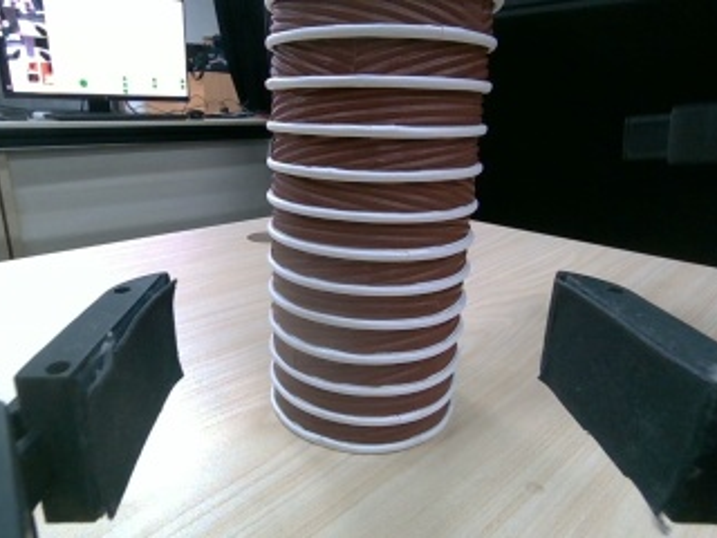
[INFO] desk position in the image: (5, 128)
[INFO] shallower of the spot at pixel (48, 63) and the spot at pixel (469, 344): The spot at pixel (469, 344).
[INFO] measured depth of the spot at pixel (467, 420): 23.0 cm.
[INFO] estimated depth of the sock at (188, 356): Not in view.
